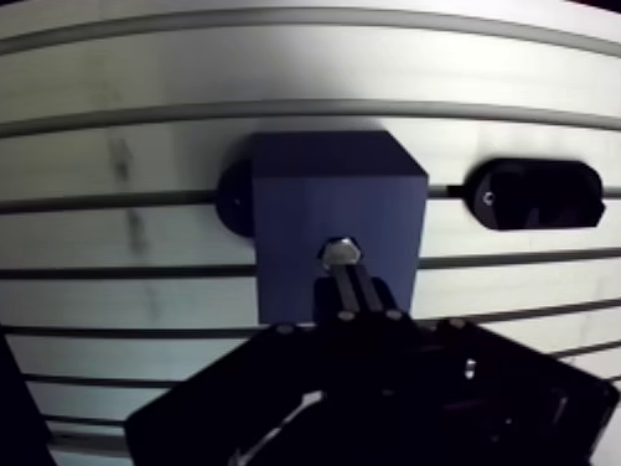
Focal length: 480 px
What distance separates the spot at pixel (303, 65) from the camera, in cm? 23.7 centimeters.
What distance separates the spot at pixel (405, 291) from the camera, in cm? 22.2 centimeters.
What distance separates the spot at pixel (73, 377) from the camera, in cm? 32.8 centimeters.
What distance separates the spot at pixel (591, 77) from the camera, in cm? 25.2 centimeters.
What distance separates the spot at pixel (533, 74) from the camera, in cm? 25.0 centimeters.
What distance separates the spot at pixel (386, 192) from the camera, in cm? 19.9 centimeters.
